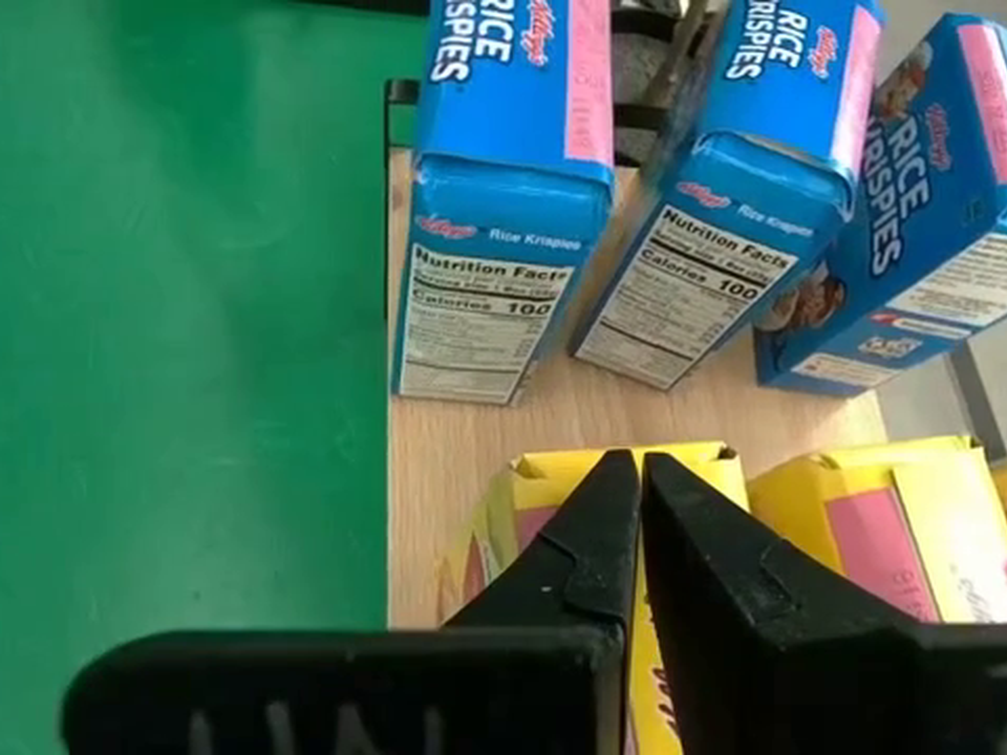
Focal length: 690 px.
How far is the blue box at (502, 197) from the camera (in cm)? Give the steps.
Real span: about 3.8 cm
Edges: (412, 188), (608, 208)
Span in pixels = sqrt((608 - 412)^2 + (208 - 188)^2) = 197 px
Distance from the camera = focal length * real span / span in pixels = 690 * 3.8 / 197 = 13.3 cm
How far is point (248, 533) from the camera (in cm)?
33.8
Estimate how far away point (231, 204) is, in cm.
40.1
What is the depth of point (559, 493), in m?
0.11
